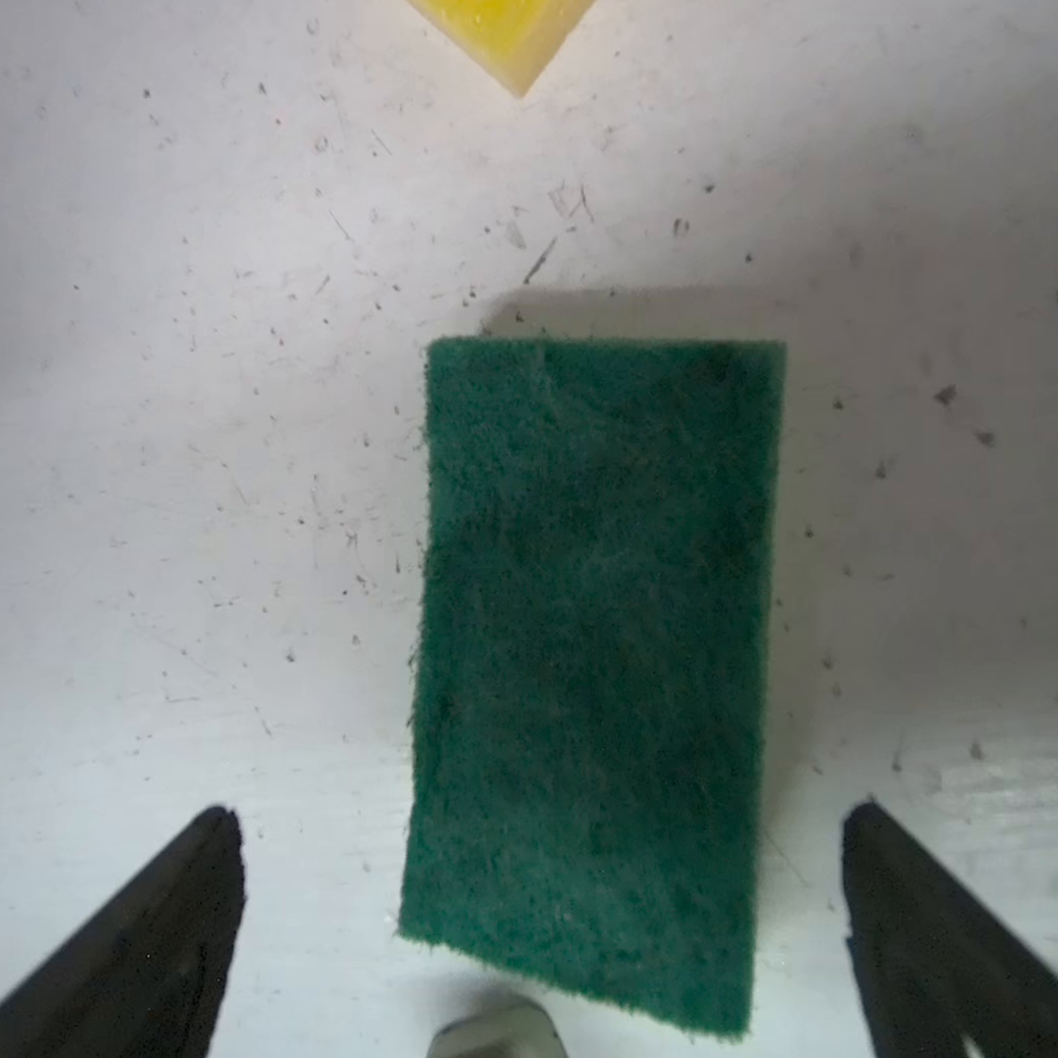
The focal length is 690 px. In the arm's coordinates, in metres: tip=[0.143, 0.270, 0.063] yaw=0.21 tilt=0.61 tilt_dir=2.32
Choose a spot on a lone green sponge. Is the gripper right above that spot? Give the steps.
Lone green sponge: pixel (591, 672)
Spot straight below the gripper: (600, 746)
Gap right in the picture ≈ -0.002 m
Gap up in the picture ≈ 0.012 m
Picture right, in the arm's axes = (cos(yaw), sin(yaw)) = (cos(0.21), sin(0.21)) = (0.978, 0.208)
Picture up, in the arm's axes = (-sin(yaw), cos(yaw)) = (-0.208, 0.978)
Move = gap right · picture right + gap up · picture up = -0.002 · (0.978, 0.208) + 0.012 · (-0.208, 0.978) = (-0.004, 0.011) m
Goal = tip + move = (0.143, 0.270) + (-0.004, 0.011) = (0.139, 0.281) m
Distance to move = √((-0.004)² + 0.011²) = 0.012 m
Lined up (within 0.02 m)? 0.012 < 0.02, so yes
